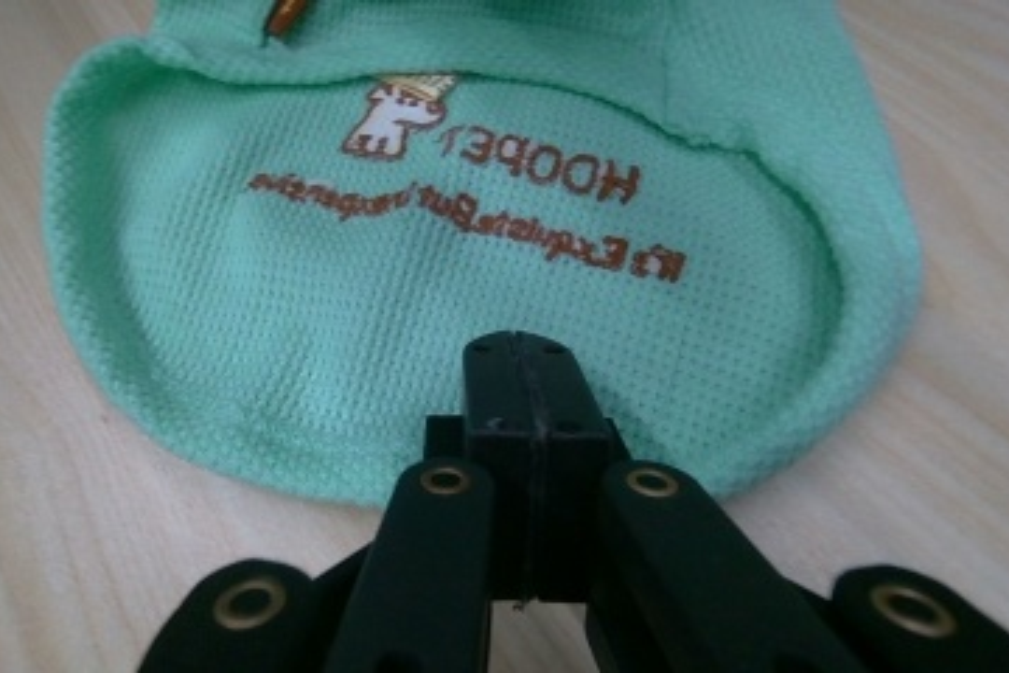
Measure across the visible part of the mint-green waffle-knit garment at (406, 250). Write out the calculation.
Physical span: about 17.9 cm
Edge pixels: (49, 250), (917, 250)
Span in pixels = 917 - 49 = 868 px
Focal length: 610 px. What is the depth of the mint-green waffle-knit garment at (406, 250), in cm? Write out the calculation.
Depth = focal length * physical span / span in pixels = 610 * 17.9 / 868 = 12.6 cm
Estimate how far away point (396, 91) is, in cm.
14.4
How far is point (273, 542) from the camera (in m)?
0.11
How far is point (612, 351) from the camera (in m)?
0.11
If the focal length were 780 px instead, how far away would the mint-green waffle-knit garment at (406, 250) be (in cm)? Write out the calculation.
Depth = focal length * physical span / span in pixels = 780 * 17.9 / 868 = 16.1 cm
